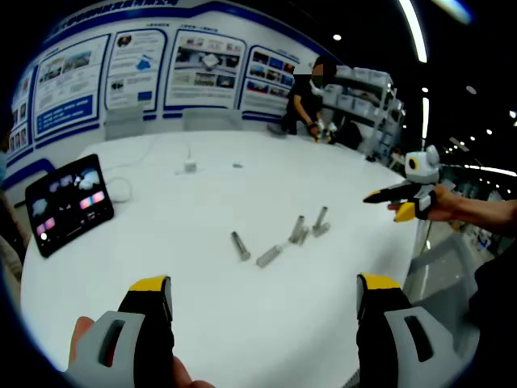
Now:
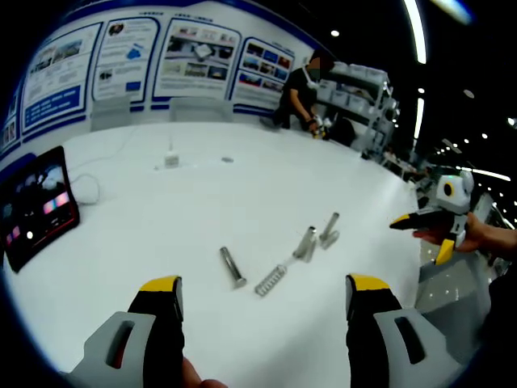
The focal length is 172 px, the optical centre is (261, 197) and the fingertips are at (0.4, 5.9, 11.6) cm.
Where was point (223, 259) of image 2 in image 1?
[233, 240]
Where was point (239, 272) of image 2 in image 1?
[245, 248]
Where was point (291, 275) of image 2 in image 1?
[285, 253]
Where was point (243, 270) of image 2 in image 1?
[248, 248]
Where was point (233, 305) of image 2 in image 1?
[239, 274]
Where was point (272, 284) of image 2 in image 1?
[270, 258]
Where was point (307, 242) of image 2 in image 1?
[299, 230]
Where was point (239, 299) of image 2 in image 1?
[244, 269]
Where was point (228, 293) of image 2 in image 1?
[235, 264]
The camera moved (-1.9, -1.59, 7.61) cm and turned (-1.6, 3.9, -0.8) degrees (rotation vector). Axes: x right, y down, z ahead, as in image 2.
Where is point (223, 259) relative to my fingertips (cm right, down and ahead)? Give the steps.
Same point in image 1: (233, 240)
Lens distortion: too large to triangulate
Depth ≈ 21.3 cm
Right of the camera ≈ -5.0 cm
Down from the camera ≈ 8.2 cm
Offset = (right, down, depth) - fingertips = (-5.0, 8.2, 21.3) - (0.4, 5.9, 11.6) = (-5.4, 2.3, 9.7) cm
Between the fingers? no
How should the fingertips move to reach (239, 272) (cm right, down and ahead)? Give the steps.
Same point in image 1: (245, 248)
Lens distortion: too large to triangulate
Depth ≈ 19.2 cm
Right of the camera ≈ -2.6 cm
Down from the camera ≈ 8.9 cm
Offset = (right, down, depth) - fingertips = (-2.6, 8.9, 19.2) - (0.4, 5.9, 11.6) = (-3.0, 3.0, 7.6) cm
Between the fingers? no
